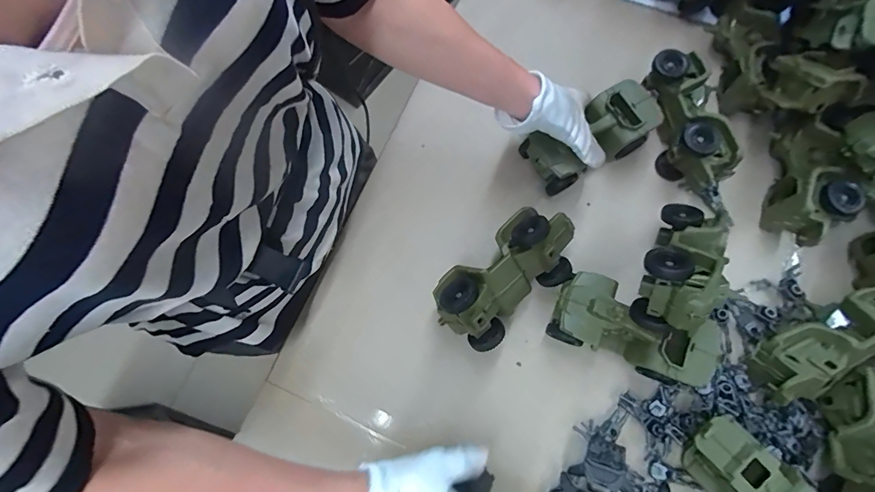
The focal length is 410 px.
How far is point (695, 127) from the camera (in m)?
0.522
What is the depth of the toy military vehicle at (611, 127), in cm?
54.9
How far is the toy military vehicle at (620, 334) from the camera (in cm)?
48.2
